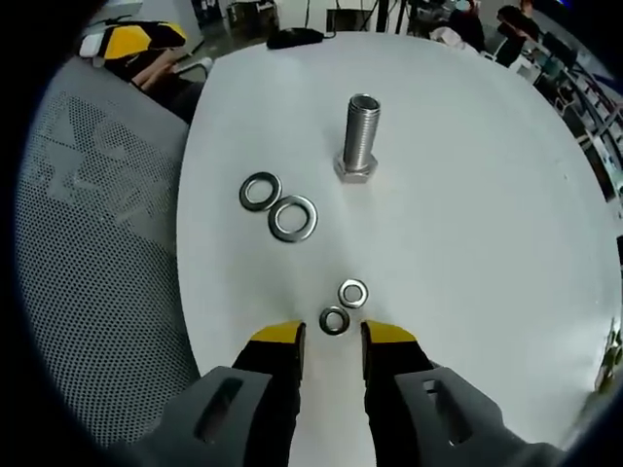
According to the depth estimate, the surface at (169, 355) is 11.4 cm from the camera.
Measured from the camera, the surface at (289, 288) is 13.5 cm away.
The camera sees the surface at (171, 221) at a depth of 17.1 cm.
